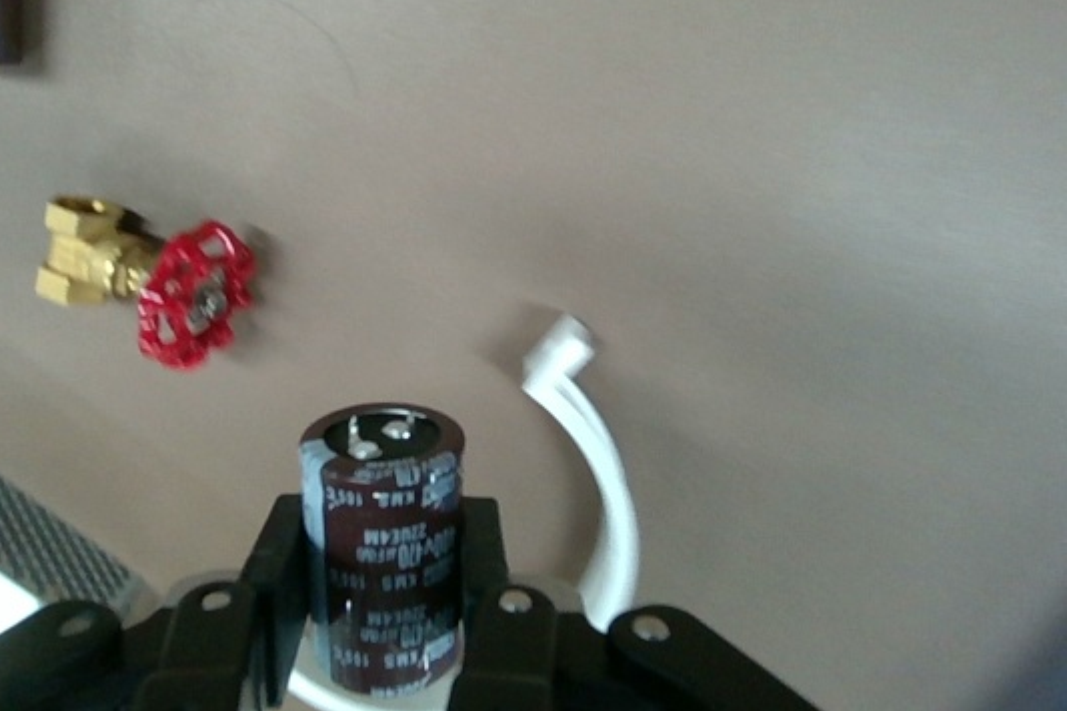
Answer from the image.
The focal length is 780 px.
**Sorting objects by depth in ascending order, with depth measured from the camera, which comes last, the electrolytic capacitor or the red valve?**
The red valve.

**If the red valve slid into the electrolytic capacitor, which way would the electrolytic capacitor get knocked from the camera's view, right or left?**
Right.

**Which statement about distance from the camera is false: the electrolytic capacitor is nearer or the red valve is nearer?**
The red valve is nearer.

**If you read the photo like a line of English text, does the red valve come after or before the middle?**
Before.

